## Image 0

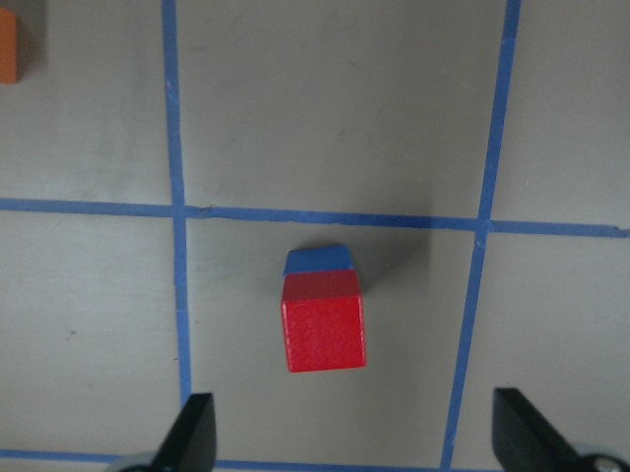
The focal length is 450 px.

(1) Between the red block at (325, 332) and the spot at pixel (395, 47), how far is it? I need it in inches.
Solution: 8.0 inches.
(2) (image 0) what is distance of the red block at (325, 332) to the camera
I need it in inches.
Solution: 10.9 inches.
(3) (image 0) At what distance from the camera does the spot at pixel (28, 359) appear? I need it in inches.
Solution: 15.4 inches.
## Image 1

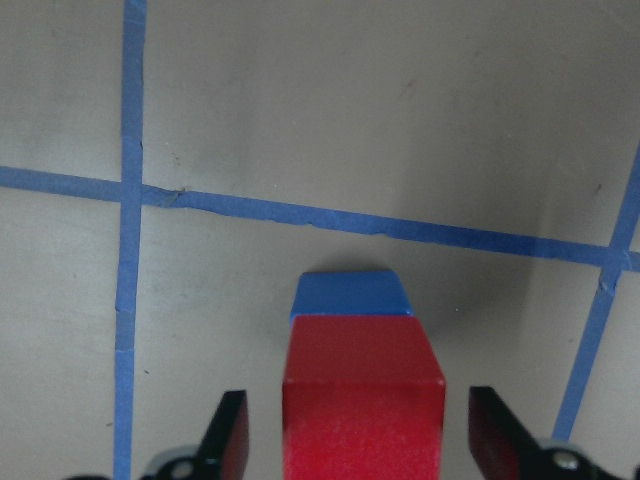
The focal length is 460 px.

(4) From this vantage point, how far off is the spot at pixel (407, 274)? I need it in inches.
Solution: 9.1 inches.
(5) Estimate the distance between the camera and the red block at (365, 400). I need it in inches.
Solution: 5.4 inches.
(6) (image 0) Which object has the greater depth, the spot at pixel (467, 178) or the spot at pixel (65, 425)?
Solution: The spot at pixel (65, 425).
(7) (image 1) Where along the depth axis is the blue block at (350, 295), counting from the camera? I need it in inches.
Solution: 7.9 inches.
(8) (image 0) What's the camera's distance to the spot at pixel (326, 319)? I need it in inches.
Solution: 10.8 inches.
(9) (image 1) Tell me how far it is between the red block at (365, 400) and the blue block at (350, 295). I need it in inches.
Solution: 2.6 inches.
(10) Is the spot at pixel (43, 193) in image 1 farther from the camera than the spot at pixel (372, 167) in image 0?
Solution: No.
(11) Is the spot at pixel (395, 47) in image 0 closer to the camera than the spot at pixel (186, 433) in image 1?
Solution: No.
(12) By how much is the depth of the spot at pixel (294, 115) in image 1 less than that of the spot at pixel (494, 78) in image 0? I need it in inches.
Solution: 4.5 inches.
